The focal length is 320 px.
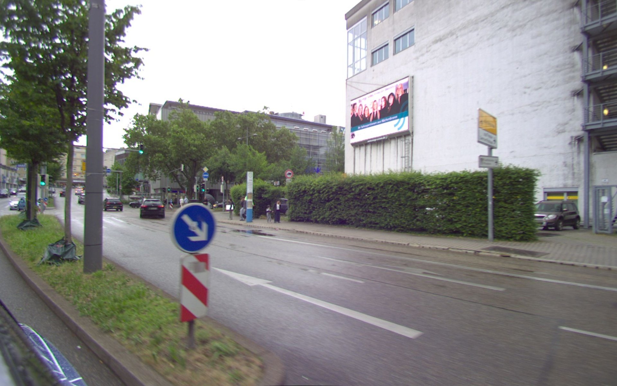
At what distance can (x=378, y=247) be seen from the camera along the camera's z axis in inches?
456

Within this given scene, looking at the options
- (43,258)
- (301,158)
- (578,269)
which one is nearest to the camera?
(43,258)

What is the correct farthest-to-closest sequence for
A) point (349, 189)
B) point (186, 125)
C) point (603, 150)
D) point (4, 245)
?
1. point (186, 125)
2. point (603, 150)
3. point (349, 189)
4. point (4, 245)

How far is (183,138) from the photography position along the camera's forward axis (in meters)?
44.8

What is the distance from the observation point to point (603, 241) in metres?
11.9

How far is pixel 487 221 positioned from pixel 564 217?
26.5ft

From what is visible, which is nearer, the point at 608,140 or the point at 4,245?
the point at 4,245

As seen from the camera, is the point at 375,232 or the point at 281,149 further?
the point at 281,149

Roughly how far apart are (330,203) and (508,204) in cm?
907

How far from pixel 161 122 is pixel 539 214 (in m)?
54.8

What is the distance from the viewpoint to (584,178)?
2030cm

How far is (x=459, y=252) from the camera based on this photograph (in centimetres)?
1086

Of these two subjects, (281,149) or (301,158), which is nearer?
(301,158)

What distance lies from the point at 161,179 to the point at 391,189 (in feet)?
208

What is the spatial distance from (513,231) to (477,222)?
130cm

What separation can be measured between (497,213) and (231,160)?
105 ft

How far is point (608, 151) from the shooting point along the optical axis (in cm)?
2061

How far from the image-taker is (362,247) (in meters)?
11.6

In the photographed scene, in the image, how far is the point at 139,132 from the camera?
4830 cm

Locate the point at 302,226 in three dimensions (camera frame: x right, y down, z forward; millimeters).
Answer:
(-57, 2040, 19617)

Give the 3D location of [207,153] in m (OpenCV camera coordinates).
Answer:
(-15.04, -5.85, 50.02)

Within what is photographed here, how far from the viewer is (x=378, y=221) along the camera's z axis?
652 inches

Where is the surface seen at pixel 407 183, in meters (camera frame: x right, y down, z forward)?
(4.92, -0.38, 15.22)
